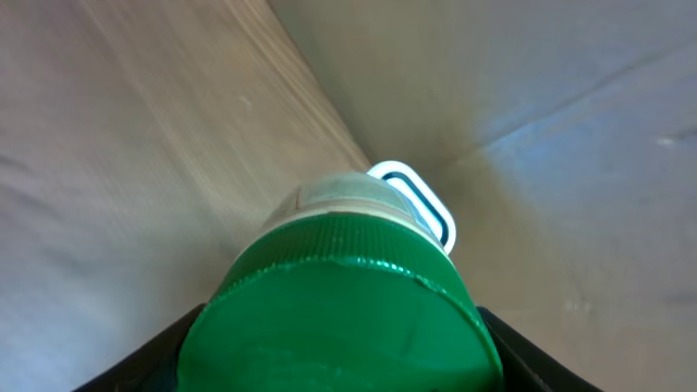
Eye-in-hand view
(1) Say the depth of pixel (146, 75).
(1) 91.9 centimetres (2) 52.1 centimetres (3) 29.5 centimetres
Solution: 3
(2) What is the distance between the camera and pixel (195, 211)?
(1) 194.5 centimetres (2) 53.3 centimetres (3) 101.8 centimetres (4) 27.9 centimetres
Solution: 4
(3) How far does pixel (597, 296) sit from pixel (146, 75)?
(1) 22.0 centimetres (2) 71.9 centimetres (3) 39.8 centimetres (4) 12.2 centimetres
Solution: 3
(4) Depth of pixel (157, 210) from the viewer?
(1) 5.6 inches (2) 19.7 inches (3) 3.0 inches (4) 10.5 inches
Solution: 4
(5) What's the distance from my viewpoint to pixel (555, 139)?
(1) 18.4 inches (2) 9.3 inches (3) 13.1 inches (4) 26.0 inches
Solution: 2
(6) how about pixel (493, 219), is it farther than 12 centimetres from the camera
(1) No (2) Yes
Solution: 2
